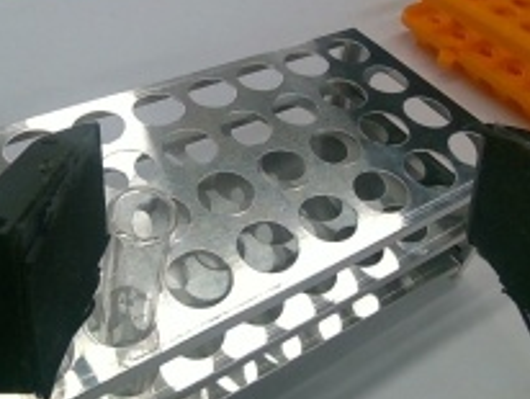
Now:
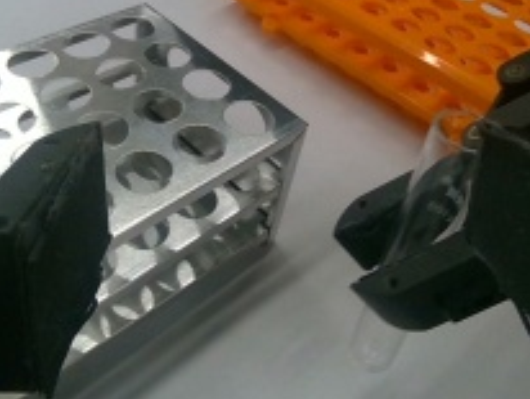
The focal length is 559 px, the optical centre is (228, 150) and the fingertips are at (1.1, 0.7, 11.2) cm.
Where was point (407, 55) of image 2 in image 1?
out of view
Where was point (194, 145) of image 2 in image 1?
[419, 171]
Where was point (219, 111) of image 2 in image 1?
[443, 140]
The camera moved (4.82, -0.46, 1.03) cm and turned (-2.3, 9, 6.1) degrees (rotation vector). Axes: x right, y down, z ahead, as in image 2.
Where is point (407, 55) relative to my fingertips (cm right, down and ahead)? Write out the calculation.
Match in image 1: out of view, so can't triangulate
Depth by eye ≈ 30.0 cm
Right of the camera = (x − centre x) × depth / focal length = (407 − 228) × 30.0 / 559 = 9.6 cm
Down from the camera = (y − centre y) × depth / focal length = (55 − 150) × 30.0 / 559 = -5.1 cm
From the fingertips = (right, down, depth) − fingertips = (9.6, -5.1, 30.0) − (1.1, 0.7, 11.2) = (8.5, -5.8, 18.8) cm
Would the fingertips close on that exact spot? no
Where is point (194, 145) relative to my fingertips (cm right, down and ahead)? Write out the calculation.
Match in image 1: (419, 171)
Lens distortion: small
Corrected for the turn = (419, 171) rotated by (2.3, -9, -6.1) degrees = (325, 133)
Disparity in x = 325 − 194 = 131 px
Pixels from centre = 325 − 228 = 97 px
Depth = (focal length × move right − pixels from centre × move ahead) / disparity = (559 × 4.82 − 97 × 1.03) / 131 = (2694.38 − 99.91) / 131 = 2594.47 / 131 = 19.8 cm
Right of the camera = (x − centre x) × depth / focal length = (194 − 228) × 19.8 / 559 = -1.2 cm
Down from the camera = (y − centre y) × depth / focal length = (145 − 150) × 19.8 / 559 = -0.2 cm
From the fingertips = (right, down, depth) − fingertips = (-1.2, -0.2, 19.8) − (1.1, 0.7, 11.2) = (-2.3, -0.9, 8.6) cm
Would the fingertips close on that exact spot? no
